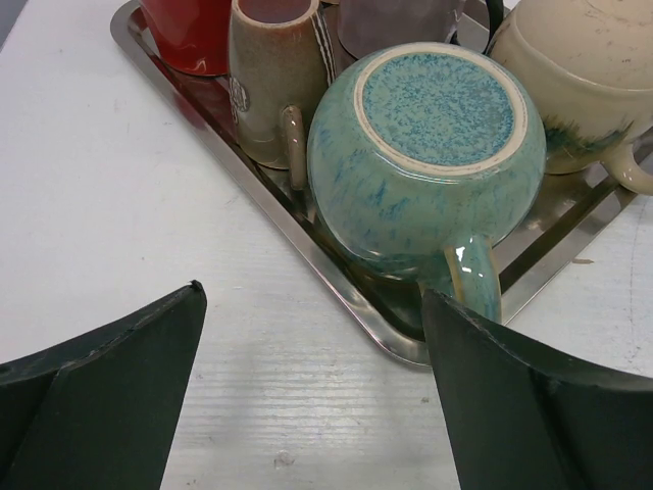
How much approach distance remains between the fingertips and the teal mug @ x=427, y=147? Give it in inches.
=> 1.8 inches
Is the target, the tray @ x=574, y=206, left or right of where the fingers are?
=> Right
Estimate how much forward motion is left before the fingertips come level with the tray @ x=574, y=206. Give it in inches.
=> 3.7 inches
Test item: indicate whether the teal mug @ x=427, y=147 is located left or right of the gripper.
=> Right
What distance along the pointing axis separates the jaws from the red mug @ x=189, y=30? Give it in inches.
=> 7.6 inches
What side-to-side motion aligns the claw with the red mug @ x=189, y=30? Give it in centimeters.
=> 8.7 centimeters to the left
